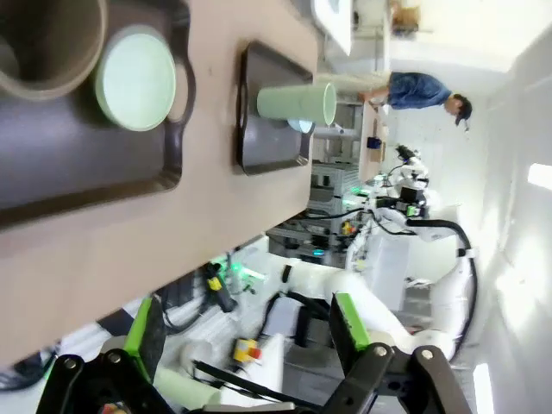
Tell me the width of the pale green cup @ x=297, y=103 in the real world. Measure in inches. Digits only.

3

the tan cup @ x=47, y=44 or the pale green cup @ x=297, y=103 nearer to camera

tan cup

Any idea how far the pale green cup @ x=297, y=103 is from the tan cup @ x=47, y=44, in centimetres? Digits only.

49

